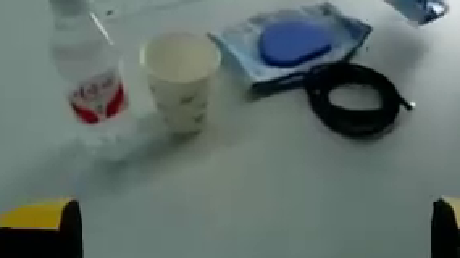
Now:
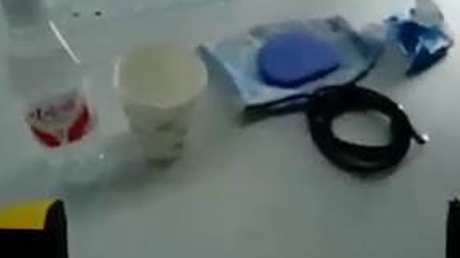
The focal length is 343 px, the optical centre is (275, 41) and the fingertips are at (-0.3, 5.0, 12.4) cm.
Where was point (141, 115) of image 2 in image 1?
[166, 91]
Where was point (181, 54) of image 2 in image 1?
[195, 38]
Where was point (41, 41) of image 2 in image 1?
[83, 30]
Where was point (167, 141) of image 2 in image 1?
[189, 114]
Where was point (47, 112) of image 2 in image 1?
[90, 90]
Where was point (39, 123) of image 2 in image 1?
[81, 101]
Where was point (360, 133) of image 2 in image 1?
[354, 101]
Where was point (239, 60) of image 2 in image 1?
[243, 45]
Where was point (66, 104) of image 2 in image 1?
[106, 82]
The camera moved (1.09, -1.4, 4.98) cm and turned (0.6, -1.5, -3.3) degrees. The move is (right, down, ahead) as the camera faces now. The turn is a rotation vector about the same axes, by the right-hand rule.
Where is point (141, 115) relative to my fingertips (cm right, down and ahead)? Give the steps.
Match in image 1: (166, 91)
Lens distortion: too large to triangulate
Depth ~ 24.0 cm
Right of the camera ~ -10.1 cm
Down from the camera ~ 5.5 cm
Offset = (right, down, depth) - fingertips = (-10.1, 5.5, 24.0) - (-0.3, 5.0, 12.4) = (-9.8, 0.5, 11.6) cm
Would the fingertips close on that exact spot? no
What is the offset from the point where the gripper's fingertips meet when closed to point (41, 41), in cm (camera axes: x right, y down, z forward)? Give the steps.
Match in image 1: (83, 30)
Lens distortion: too large to triangulate
Depth ~ 17.6 cm
Right of the camera ~ -14.4 cm
Down from the camera ~ 0.0 cm
Offset = (right, down, depth) - fingertips = (-14.4, 0.0, 17.6) - (-0.3, 5.0, 12.4) = (-14.1, -5.0, 5.2) cm
Would the fingertips close on that exact spot? no
